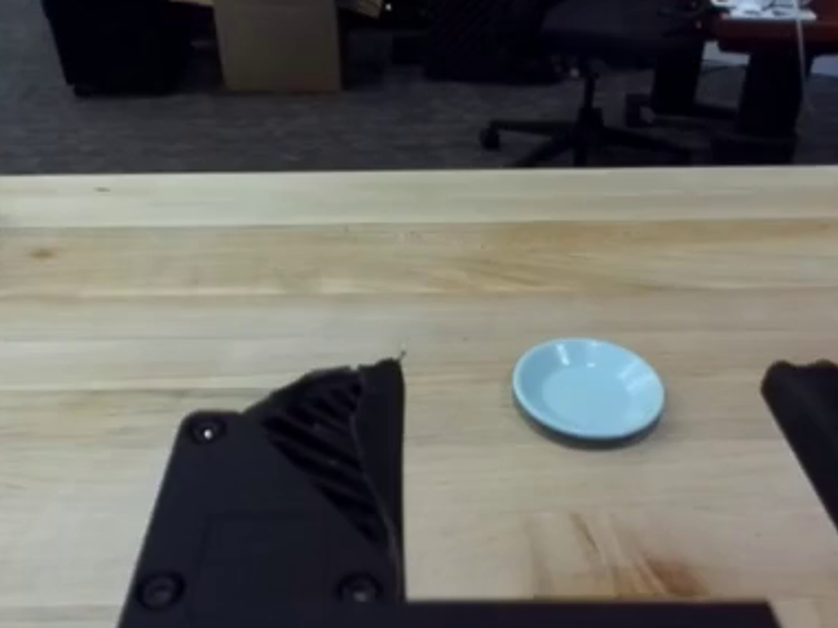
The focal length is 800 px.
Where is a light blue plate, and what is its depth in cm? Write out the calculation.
Location: (589, 388)
Edges: (512, 379), (662, 401)
Size in pixels = √((662 − 512)² + (401 − 379)²) = 152 px
Real size ≈ 8.0 cm
Depth = focal length × real size / size in pixels = 800 × 8.0 / 152 = 42.1 cm
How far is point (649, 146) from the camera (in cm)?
255.1
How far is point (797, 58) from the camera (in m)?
1.419
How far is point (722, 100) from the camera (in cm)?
301.7
